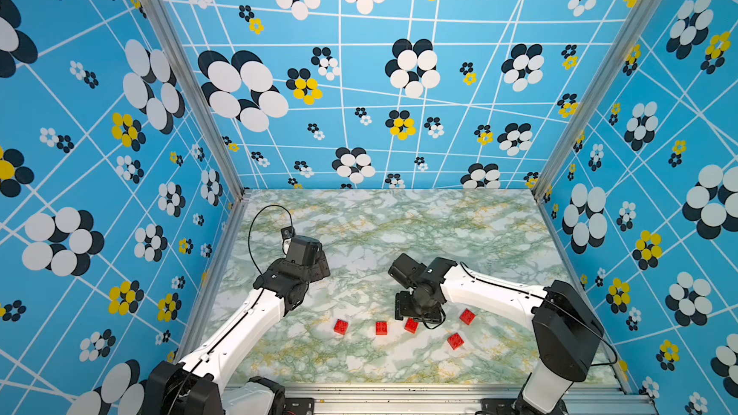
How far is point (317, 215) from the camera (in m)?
1.158
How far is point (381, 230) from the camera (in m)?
1.114
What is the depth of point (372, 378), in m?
0.810
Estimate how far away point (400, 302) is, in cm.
78.1
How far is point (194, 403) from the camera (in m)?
0.392
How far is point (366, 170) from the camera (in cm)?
119.8
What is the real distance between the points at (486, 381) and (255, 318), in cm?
62.0
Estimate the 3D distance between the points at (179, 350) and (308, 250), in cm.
57.5
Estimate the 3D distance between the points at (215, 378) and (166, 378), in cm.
5.9
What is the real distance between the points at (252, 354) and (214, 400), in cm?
47.3
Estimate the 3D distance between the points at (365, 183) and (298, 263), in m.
0.665
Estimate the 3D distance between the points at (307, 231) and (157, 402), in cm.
73.2
